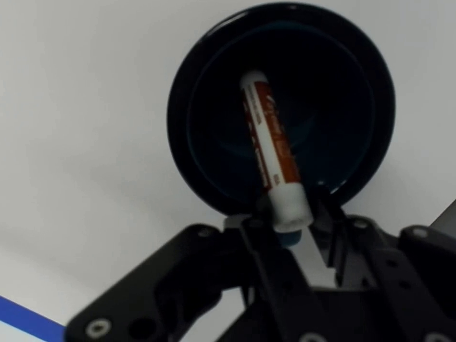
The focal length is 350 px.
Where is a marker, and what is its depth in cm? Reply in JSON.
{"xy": [267, 135], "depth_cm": 17.1}
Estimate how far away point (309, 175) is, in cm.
19.0
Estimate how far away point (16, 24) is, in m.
0.22
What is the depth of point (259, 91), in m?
0.18
